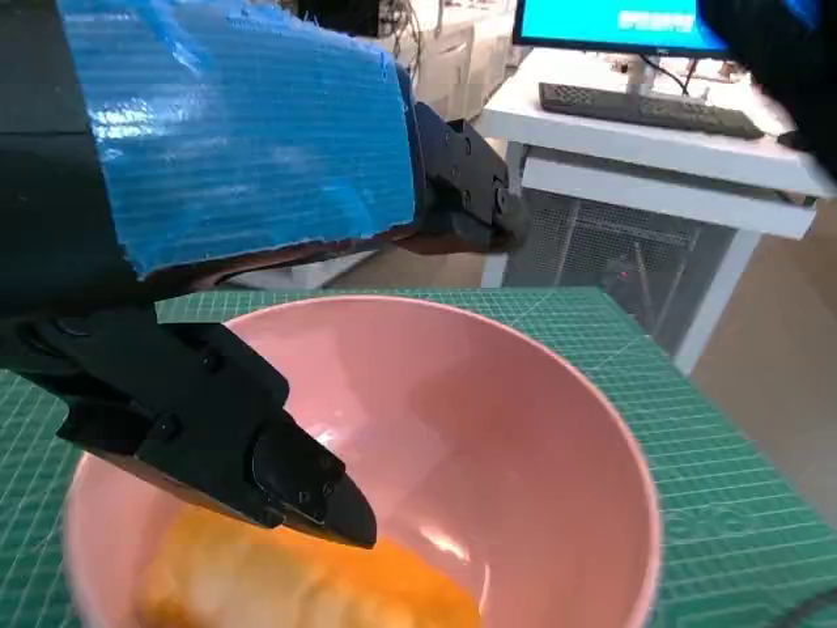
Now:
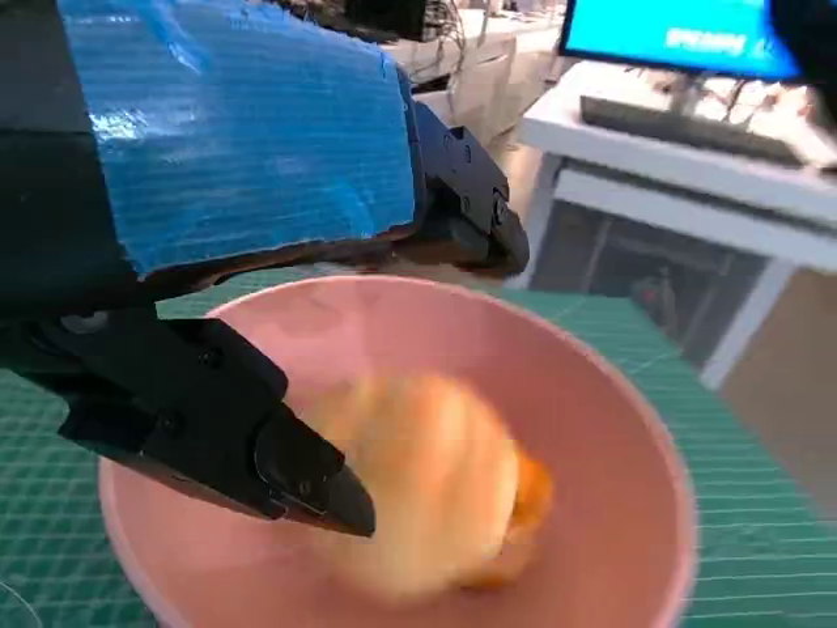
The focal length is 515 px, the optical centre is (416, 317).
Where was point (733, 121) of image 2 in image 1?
[691, 95]
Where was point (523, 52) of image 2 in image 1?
[482, 40]
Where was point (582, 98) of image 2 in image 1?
[541, 85]
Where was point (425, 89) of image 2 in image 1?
hidden
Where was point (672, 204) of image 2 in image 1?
[637, 185]
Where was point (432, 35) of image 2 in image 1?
[387, 31]
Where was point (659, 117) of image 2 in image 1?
[618, 98]
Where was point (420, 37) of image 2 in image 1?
[376, 33]
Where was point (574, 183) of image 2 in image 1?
[540, 171]
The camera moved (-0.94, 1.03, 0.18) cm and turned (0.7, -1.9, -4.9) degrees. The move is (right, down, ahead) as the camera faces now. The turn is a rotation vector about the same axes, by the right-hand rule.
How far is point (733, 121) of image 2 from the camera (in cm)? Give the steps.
Same point in image 1: (691, 95)
Lens distortion: small
Corrected for the turn = (691, 95) rotated by (-0.7, 1.9, 4.9) degrees = (730, 124)
Shift in x = 730 − 733 = -3 px, too small to triangulate
Estimated depth ≈ 105.8 cm
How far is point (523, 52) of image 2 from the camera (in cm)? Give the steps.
Same point in image 1: (482, 40)
Lens distortion: small
Corrected for the turn = (482, 40) rotated by (-0.7, 1.9, 4.9) degrees = (522, 54)
Shift in y = 54 − 52 = 2 px, too small to triangulate
Estimated depth ≈ 334.5 cm
